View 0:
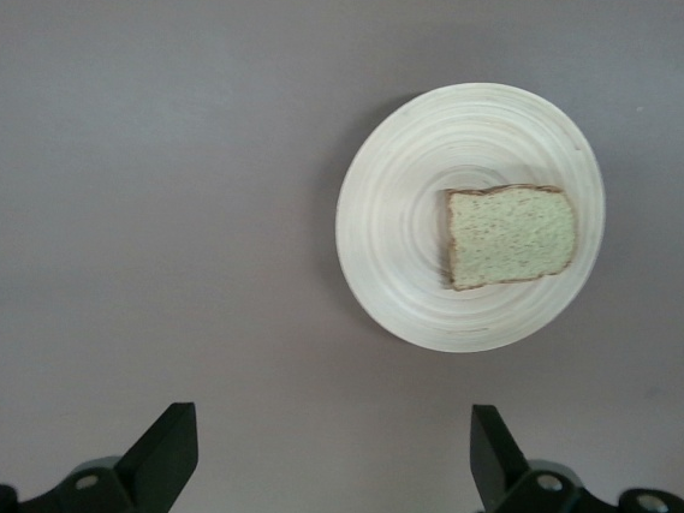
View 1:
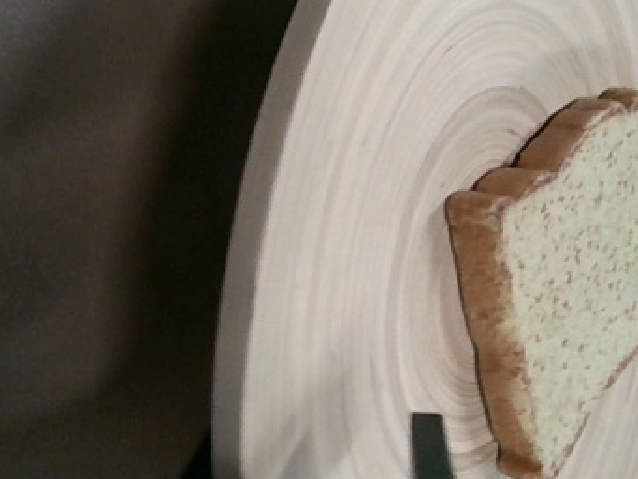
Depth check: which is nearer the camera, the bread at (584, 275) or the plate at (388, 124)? the plate
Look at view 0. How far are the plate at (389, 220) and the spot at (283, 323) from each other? 182 millimetres
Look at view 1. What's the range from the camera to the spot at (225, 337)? 123 millimetres
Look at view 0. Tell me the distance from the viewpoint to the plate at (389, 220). 525 millimetres
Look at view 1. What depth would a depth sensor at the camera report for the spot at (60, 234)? 148 millimetres
